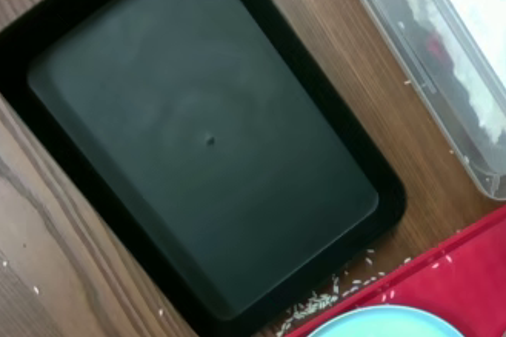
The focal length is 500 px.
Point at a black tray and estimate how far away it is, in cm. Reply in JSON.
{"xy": [203, 136], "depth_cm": 39.6}
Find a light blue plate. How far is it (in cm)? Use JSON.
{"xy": [416, 336], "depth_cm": 41.8}
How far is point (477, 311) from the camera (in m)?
0.43
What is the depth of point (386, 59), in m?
0.40
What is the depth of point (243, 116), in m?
0.40
